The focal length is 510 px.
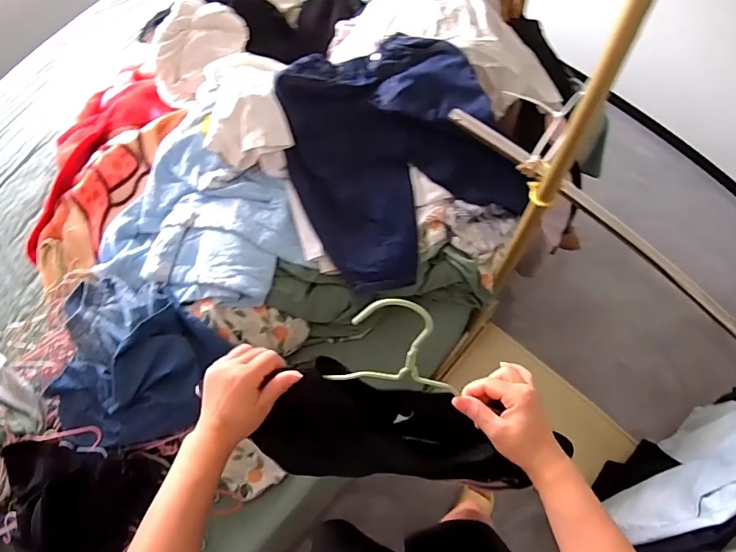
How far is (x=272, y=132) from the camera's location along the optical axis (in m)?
0.939

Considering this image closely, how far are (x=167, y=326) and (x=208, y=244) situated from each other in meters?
0.168

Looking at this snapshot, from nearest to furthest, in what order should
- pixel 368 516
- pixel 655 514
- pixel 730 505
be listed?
pixel 730 505, pixel 655 514, pixel 368 516

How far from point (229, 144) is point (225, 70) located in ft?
0.685

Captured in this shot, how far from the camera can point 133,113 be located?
1089 millimetres

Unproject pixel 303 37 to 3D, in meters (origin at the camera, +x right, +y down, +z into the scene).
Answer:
(-0.157, -0.597, 1.154)

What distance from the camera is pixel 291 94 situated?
96.2 cm

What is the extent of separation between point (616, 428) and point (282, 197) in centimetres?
111.2

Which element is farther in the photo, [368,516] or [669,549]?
[368,516]

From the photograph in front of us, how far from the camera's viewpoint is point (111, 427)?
807 millimetres

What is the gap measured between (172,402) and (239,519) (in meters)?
0.248

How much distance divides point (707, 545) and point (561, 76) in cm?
104.8

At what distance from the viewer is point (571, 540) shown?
39.0 centimetres

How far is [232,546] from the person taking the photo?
796 millimetres

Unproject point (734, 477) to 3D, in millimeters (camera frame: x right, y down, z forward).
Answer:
(705, 363, 715)

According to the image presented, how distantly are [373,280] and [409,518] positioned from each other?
1270mm

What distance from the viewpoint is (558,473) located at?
1.380 feet

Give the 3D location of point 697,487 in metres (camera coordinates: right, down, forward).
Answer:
(0.675, 0.410, 0.797)

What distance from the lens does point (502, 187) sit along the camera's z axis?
3.312 ft

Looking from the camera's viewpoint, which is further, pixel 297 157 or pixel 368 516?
pixel 368 516

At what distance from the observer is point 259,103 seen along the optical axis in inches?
36.62

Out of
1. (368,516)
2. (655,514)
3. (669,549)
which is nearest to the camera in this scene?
(669,549)
